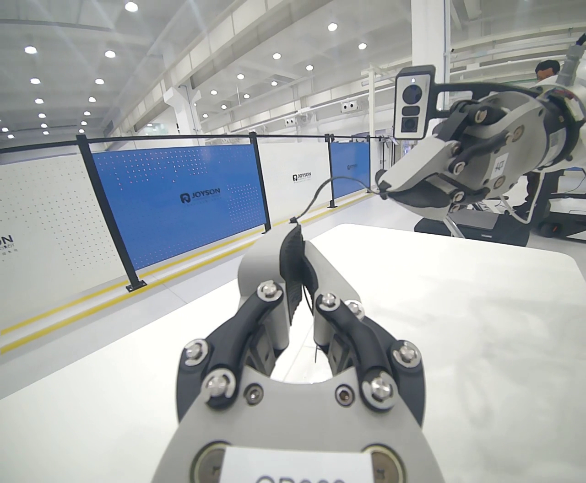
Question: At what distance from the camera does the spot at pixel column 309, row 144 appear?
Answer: 309.0 cm

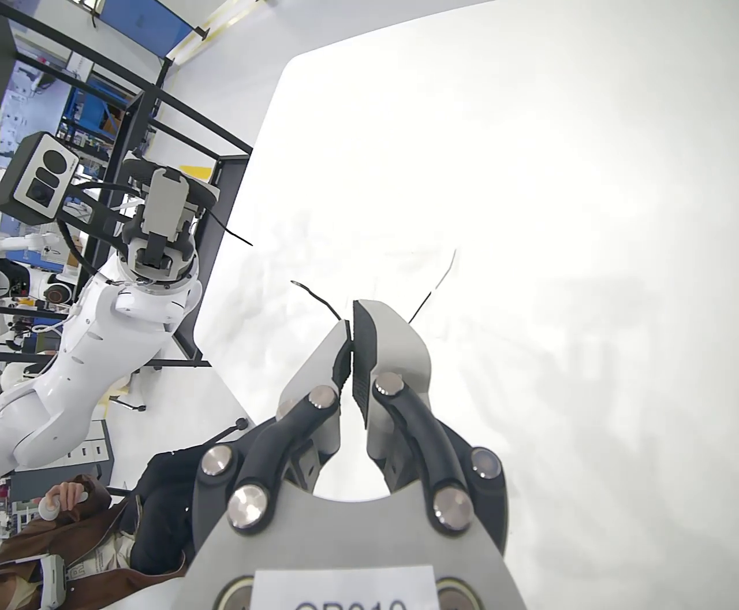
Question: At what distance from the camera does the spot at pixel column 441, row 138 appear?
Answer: 29.6 cm

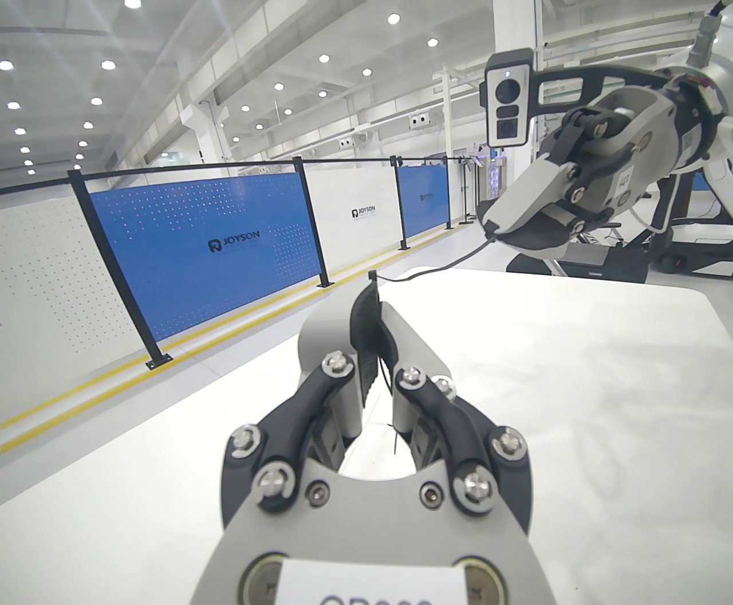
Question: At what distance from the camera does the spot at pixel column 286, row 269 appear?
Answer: 236.5 cm

